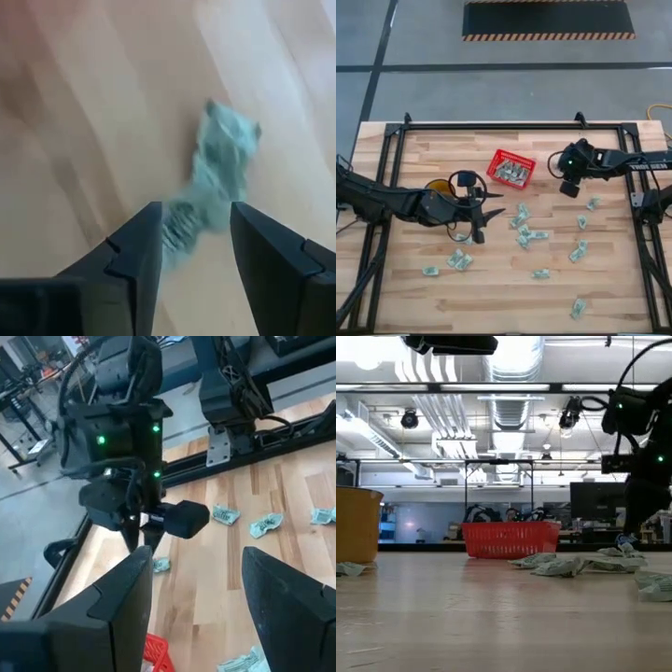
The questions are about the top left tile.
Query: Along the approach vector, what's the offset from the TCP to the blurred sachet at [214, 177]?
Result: 4.1 cm
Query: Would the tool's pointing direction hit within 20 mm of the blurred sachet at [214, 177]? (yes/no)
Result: Yes
